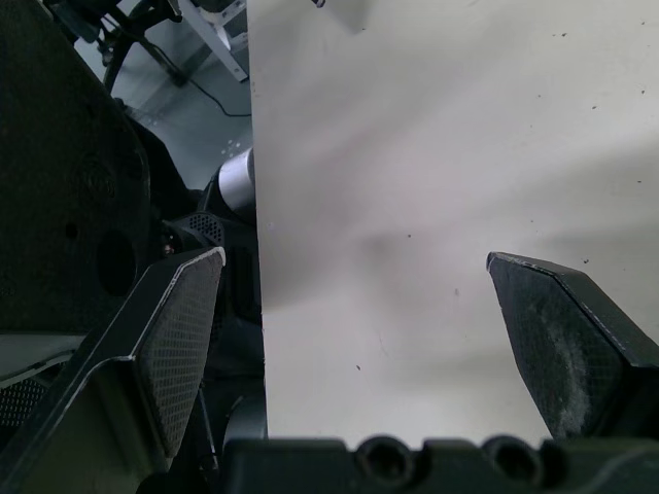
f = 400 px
What's the camera's distance to pixel 621,161?
1: 6.7 centimeters
2: 12.2 centimeters
3: 3.7 centimeters
Answer:
2
Which one's further back, pixel 333,107 or pixel 425,283?
1: pixel 425,283
2: pixel 333,107
Answer:
2
Which object lies further away from the lens, pixel 322,421 or pixel 348,84?
1: pixel 322,421
2: pixel 348,84
Answer:
2
Pixel 528,130 — depth?
1: 7.3 centimeters
2: 2.0 centimeters
3: 13.9 centimeters
4: 3.9 centimeters
Answer:
3
So how far is pixel 528,130 from pixel 529,307?
1: 4.7 centimeters
2: 8.2 centimeters
Answer:
2
